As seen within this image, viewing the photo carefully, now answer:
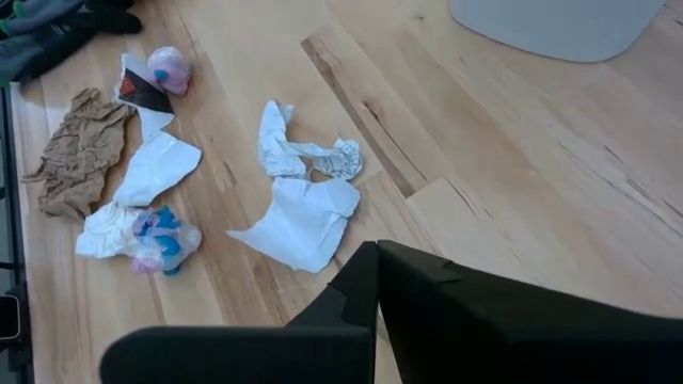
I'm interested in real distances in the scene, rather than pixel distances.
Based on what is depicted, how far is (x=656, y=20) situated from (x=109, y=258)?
0.495m

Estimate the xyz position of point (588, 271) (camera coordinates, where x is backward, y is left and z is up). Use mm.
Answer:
(-214, -154, -48)

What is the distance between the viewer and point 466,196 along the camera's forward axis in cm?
25.0

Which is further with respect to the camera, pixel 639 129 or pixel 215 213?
pixel 215 213

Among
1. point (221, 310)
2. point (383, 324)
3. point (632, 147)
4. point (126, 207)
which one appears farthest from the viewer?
point (126, 207)

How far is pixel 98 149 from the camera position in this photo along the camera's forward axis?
360 mm

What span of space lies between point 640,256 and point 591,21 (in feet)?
0.590

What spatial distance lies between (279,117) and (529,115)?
20.0 centimetres

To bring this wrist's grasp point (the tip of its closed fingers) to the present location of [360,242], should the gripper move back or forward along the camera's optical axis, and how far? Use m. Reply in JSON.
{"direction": "forward", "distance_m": 0.153}

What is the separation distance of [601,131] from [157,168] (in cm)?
37.6

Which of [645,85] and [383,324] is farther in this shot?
[645,85]

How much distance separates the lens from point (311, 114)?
313 mm

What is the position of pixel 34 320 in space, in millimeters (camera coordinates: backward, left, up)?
(-328, 296, -121)

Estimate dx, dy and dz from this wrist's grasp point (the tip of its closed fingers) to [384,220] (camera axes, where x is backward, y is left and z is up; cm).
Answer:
(-15.3, -2.1, -0.1)

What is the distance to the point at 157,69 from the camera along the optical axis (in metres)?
0.345

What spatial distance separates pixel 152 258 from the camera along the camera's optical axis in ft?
0.892

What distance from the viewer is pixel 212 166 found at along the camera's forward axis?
326 millimetres

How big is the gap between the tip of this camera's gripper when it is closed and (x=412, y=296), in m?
0.039

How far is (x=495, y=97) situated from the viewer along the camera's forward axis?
268 mm

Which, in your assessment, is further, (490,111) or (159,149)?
(159,149)

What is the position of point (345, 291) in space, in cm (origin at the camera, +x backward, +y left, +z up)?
(-7.2, 0.0, -2.0)

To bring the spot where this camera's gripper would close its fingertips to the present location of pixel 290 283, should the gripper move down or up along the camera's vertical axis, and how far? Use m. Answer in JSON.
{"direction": "down", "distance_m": 0.051}

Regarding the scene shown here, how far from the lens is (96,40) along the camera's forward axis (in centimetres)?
44.9

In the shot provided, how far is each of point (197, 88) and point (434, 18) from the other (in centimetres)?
24.8

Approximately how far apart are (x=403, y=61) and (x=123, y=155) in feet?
0.998

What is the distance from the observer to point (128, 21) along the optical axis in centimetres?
42.1

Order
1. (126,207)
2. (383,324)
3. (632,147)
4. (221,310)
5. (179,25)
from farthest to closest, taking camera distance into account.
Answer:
(179,25)
(126,207)
(221,310)
(632,147)
(383,324)
